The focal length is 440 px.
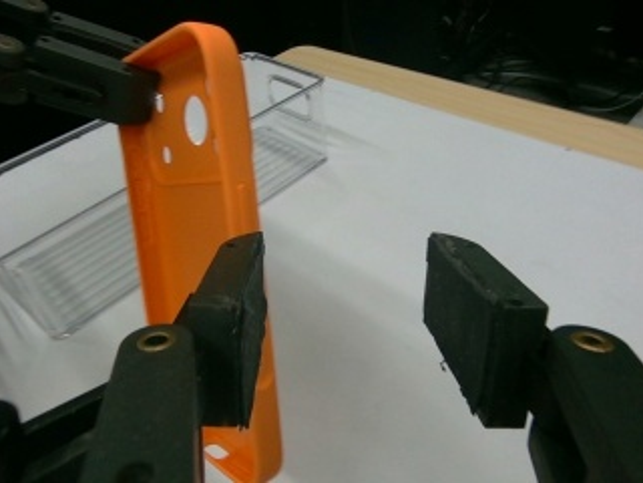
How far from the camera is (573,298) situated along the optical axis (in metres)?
0.262

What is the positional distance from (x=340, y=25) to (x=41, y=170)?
4.439 feet

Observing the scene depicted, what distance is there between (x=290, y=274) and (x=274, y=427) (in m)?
0.148

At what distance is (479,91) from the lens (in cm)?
48.4

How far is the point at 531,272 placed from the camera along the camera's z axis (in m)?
0.279

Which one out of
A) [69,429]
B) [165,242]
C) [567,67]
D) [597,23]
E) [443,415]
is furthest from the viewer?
[567,67]

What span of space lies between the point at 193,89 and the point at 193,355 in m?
0.109

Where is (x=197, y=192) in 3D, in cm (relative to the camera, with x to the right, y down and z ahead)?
(-4.5, -1.8, 15.8)

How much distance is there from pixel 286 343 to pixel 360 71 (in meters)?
0.399

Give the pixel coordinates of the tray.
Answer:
(85, 232)

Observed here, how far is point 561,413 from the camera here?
6.7 centimetres

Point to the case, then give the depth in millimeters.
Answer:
(193,232), 166 millimeters

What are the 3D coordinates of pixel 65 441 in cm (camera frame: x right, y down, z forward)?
(-3.8, 3.0, 6.3)

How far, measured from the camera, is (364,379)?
237 mm

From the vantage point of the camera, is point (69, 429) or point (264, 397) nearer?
point (69, 429)

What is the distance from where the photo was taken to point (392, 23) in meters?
1.506

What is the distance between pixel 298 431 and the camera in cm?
21.9

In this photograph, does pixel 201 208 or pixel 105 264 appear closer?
pixel 201 208

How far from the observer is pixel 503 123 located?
435mm
